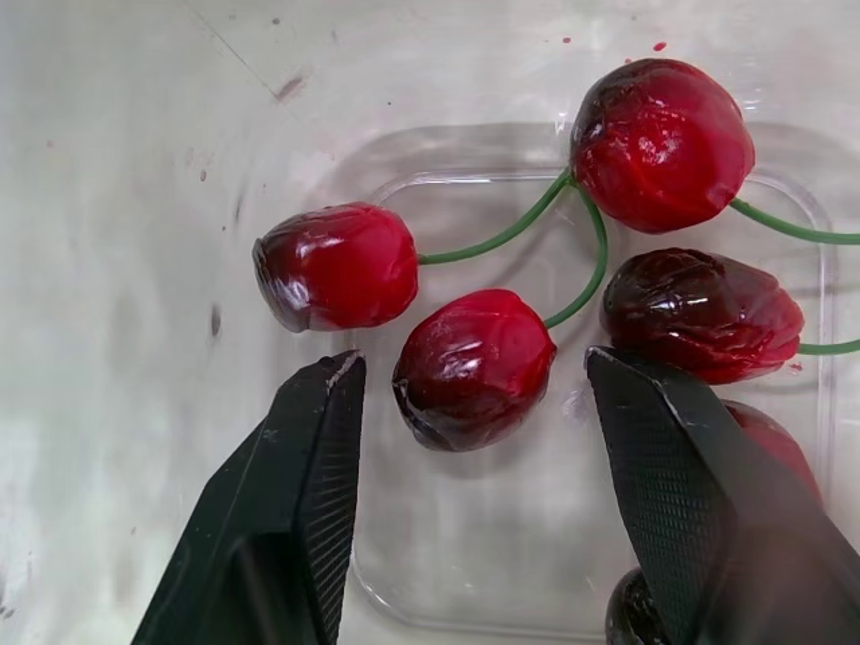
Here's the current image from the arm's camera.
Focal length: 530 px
<question>What width must the gripper clear to close on the dark red cherry?</question>
<answer>Roughly 2.9 cm</answer>
